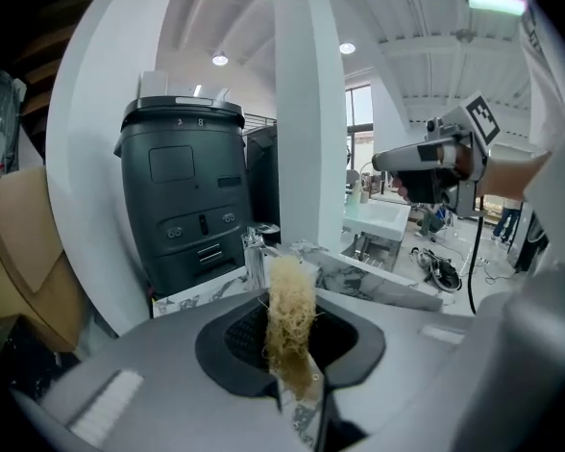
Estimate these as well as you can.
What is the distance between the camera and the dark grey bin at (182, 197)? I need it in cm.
46.8
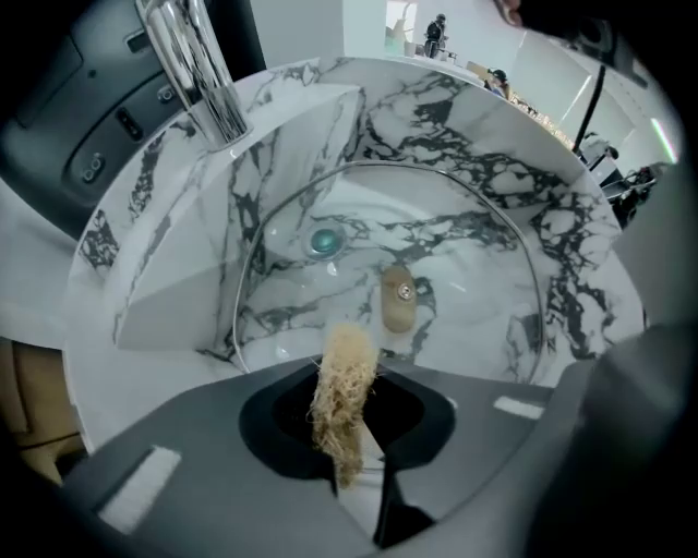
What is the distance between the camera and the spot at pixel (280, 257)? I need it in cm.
20.9
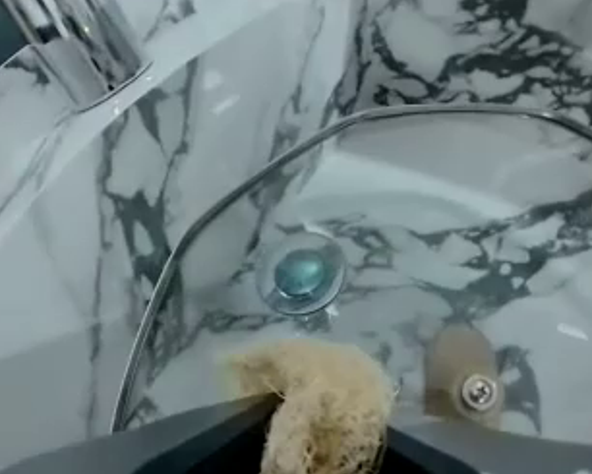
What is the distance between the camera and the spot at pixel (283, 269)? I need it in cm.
19.6
